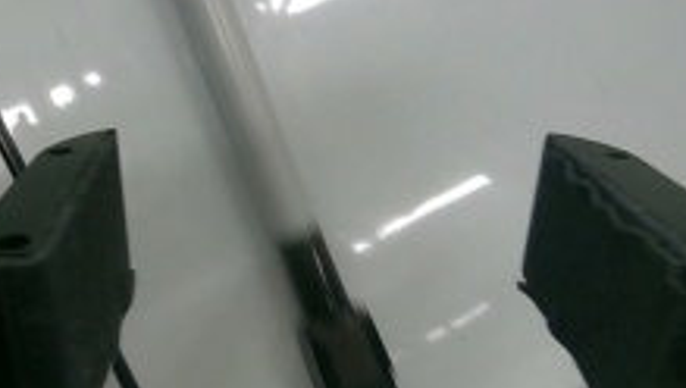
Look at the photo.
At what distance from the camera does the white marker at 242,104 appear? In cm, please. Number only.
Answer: 14.5
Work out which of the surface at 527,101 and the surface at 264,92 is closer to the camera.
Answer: surface at 264,92
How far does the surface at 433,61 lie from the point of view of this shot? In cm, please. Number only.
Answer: 16.5
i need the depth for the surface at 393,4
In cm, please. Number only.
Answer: 16.2
